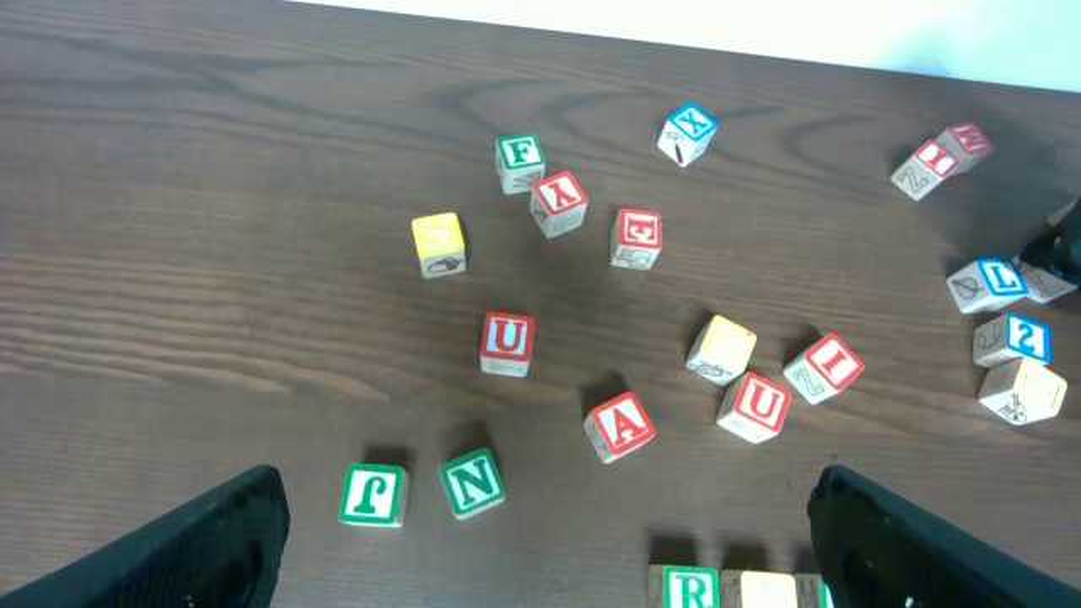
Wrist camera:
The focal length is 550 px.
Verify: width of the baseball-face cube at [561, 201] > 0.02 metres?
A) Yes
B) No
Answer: A
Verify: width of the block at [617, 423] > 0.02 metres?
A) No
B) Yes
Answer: B
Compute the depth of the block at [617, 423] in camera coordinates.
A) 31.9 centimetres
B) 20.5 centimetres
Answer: A
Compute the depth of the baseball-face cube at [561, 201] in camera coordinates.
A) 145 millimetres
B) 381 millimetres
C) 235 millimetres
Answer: B
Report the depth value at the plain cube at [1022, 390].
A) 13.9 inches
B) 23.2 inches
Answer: A
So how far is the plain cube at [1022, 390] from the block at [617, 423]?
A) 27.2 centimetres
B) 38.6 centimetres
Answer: A
